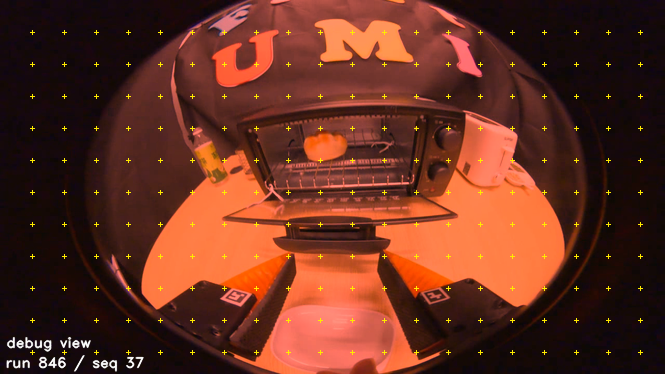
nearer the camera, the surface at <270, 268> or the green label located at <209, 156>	the surface at <270, 268>
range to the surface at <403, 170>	28.0cm
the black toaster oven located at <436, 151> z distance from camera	20.6cm
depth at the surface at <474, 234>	19.9cm
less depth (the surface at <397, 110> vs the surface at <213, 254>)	the surface at <397, 110>
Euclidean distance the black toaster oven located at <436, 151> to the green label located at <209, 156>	51.9cm
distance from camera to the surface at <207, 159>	34.9cm
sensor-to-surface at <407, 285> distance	8.2cm
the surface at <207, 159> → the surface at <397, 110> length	46.8cm
